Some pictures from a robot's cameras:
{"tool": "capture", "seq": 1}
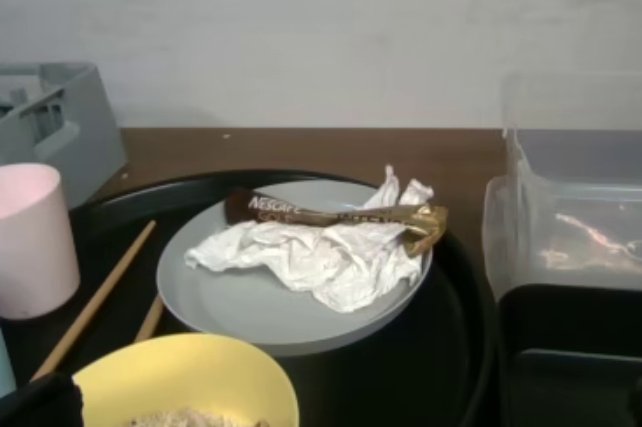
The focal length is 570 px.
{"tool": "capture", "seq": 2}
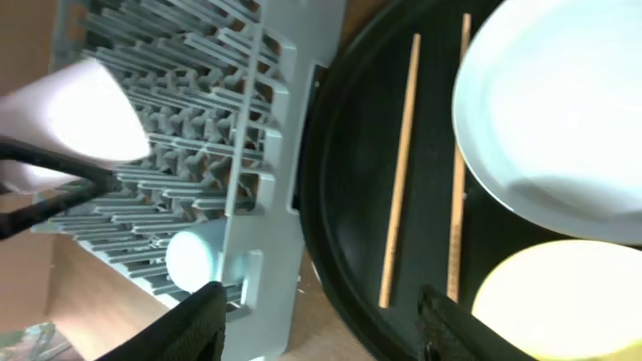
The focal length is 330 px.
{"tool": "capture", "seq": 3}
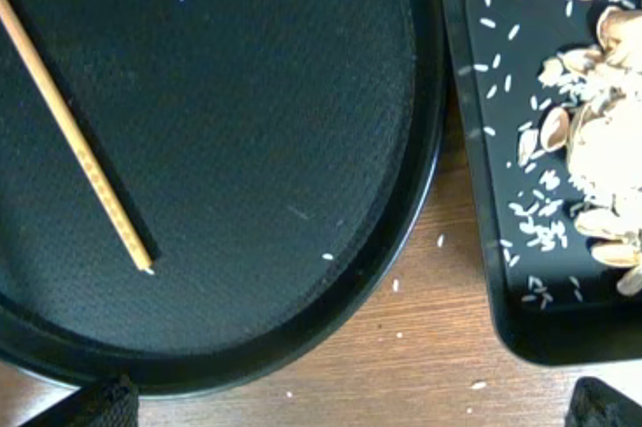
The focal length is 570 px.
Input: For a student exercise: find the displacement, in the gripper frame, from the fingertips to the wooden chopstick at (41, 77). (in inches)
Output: 6.6 in left, 0.1 in up and 9.1 in forward
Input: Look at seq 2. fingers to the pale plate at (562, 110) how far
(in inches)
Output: 9.1 in
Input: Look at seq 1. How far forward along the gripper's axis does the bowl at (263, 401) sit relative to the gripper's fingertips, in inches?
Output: 5.4 in
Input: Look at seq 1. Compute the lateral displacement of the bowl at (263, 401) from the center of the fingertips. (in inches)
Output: 1.7 in left
